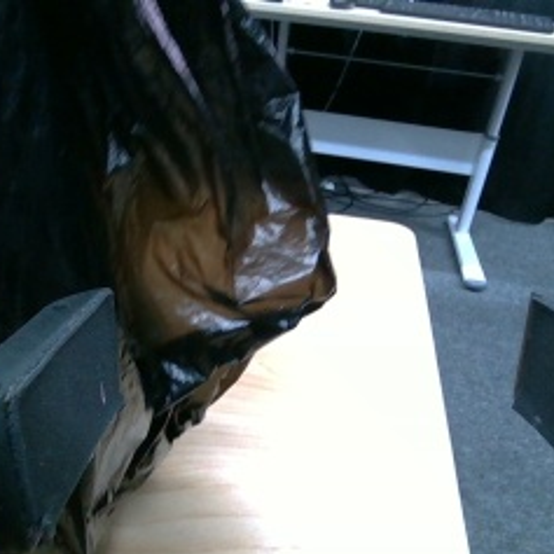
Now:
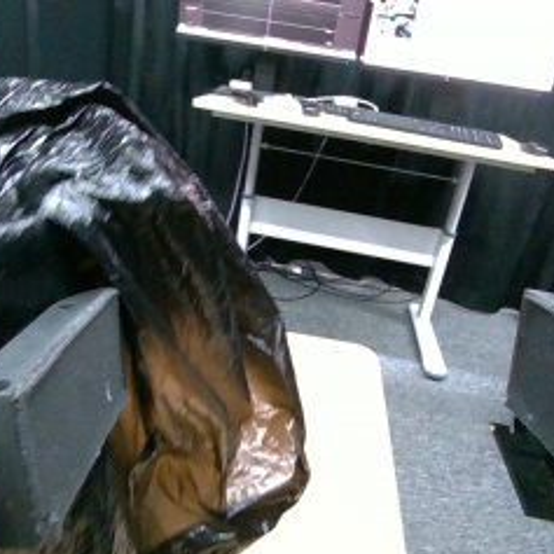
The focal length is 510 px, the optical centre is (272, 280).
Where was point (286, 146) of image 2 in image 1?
[315, 49]
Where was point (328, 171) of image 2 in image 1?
[361, 77]
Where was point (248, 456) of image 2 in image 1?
[262, 251]
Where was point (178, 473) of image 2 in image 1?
[177, 246]
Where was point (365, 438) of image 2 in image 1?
[401, 306]
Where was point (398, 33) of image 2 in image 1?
out of view
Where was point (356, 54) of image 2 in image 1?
out of view
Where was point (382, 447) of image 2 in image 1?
[419, 315]
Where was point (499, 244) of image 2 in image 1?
[545, 148]
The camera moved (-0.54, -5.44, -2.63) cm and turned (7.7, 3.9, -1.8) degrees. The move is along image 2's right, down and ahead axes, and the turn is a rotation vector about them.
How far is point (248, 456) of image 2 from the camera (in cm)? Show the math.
Match in image 1: (262, 251)
Lens distortion: small
With the camera's turn undone = (262, 251) rotated by (-7.7, -3.9, 1.8) degrees = (227, 319)
Shift in y = 319 − 456 = -137 px
Pixels from centre = 319 − 280 = 39 px
Depth = (focal length × move down − pixels from centre × move ahead) / shift = (510 × (-5.44) − 39 × (-2.63)) / (-137) = (-2774.4 − (-102.57)) / (-137) = -2671.83 / (-137) = 19.5 cm
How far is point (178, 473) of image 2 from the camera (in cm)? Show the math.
Match in image 1: (177, 246)
Lens distortion: small
With the camera's turn undone = (177, 246) rotated by (-7.7, -3.9, 1.8) degrees = (141, 311)
Shift in y = 311 − 473 = -162 px
Pixels from centre = 311 − 280 = 31 px
Depth = (focal length × move down − pixels from centre × move ahead) / shift = (510 × (-5.44) − 31 × (-2.63)) / (-162) = (-2774.4 − (-81.53)) / (-162) = -2692.87 / (-162) = 16.6 cm
